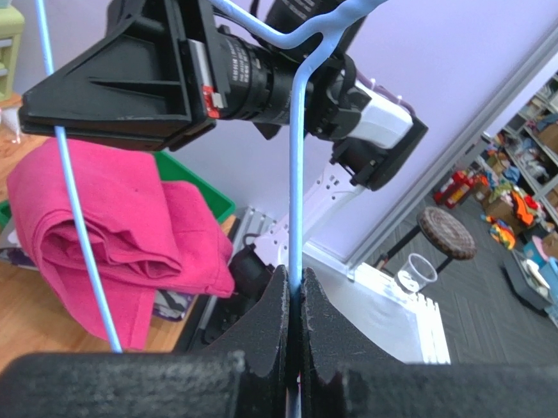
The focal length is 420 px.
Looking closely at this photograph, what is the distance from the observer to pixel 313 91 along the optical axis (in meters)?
0.350

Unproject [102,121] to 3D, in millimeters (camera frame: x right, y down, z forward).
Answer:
(-89, -44, 215)

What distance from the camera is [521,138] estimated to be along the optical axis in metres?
5.856

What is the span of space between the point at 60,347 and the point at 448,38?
0.792m

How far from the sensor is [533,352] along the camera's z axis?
290.3 cm

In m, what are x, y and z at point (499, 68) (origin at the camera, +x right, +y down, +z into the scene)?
(0.405, -0.258, 0.745)

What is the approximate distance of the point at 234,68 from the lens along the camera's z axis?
276 mm

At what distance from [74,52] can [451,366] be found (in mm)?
1000

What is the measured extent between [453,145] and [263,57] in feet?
2.117

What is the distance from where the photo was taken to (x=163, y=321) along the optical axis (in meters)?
0.675

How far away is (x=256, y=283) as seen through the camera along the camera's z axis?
2.194 ft

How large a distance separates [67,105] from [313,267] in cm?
81.4

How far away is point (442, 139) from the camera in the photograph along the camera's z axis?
83.5cm

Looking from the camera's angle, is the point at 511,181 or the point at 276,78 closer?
the point at 276,78

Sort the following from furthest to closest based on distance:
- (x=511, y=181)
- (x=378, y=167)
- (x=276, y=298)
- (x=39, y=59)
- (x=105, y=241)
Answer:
(x=511, y=181), (x=39, y=59), (x=378, y=167), (x=105, y=241), (x=276, y=298)

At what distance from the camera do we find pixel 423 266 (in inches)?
42.71
